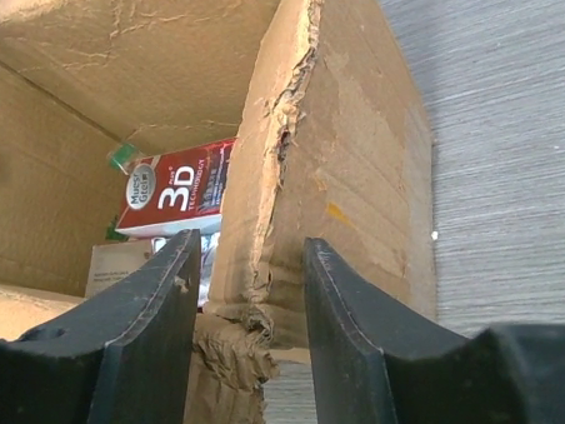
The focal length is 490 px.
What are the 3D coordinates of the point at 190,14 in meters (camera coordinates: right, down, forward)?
(-0.045, -0.097, 0.235)

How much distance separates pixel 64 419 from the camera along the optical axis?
0.054m

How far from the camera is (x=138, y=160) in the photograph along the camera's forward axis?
365 mm

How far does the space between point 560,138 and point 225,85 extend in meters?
0.192

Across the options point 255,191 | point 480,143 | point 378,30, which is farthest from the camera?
point 480,143

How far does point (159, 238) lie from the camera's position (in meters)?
0.326

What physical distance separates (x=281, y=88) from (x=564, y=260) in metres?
0.184

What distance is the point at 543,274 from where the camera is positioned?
25.6 centimetres

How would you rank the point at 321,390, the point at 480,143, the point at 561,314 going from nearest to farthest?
the point at 321,390, the point at 561,314, the point at 480,143

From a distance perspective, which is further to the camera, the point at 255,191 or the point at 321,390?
the point at 255,191

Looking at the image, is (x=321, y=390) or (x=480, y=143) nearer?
(x=321, y=390)

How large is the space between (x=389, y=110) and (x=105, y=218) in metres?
0.232

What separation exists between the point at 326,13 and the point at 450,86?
0.570 ft

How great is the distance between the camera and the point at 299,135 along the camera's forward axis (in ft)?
0.509

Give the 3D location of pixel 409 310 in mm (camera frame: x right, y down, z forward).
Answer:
(23, 18, 92)

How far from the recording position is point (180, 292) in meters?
0.112

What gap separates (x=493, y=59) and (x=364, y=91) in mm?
154

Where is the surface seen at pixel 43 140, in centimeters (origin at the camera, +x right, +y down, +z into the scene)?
(-16.4, -4.9, 32.5)

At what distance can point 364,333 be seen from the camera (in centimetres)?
7.9

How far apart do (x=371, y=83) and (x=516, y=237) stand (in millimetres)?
124

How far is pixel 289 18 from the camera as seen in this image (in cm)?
17.4

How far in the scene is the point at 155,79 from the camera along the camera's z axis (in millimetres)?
291

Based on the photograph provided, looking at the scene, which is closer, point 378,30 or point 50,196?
point 378,30
